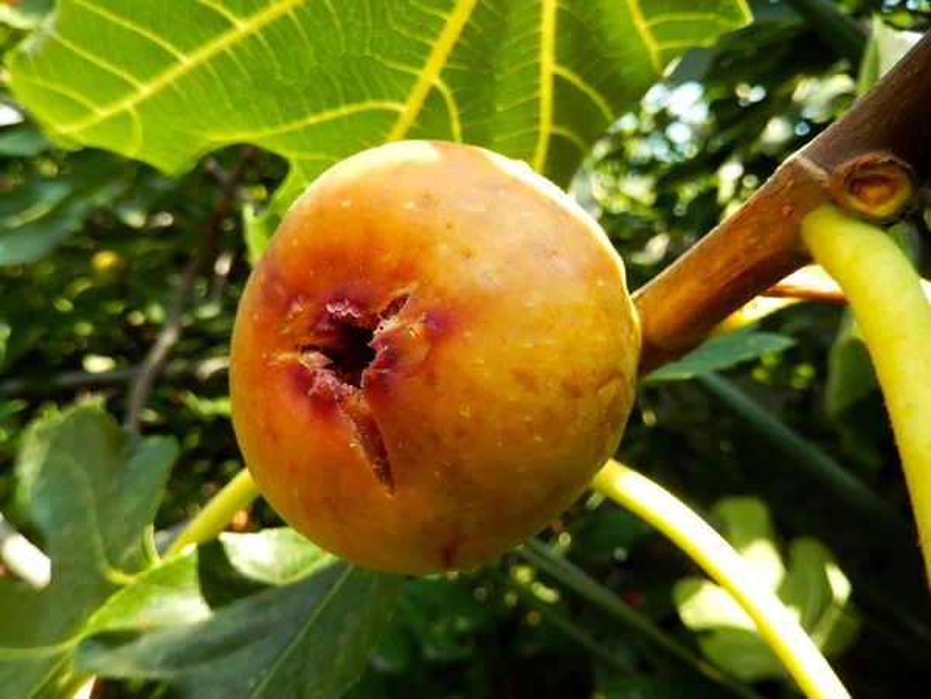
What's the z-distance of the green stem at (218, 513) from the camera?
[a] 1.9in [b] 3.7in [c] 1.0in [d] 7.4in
d
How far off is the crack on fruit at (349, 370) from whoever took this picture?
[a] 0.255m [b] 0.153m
b
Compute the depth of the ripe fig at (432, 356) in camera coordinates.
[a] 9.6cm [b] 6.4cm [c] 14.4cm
c
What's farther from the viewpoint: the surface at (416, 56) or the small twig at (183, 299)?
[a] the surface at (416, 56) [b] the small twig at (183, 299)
b
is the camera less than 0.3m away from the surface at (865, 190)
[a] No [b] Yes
b
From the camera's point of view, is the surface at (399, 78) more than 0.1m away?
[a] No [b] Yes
b
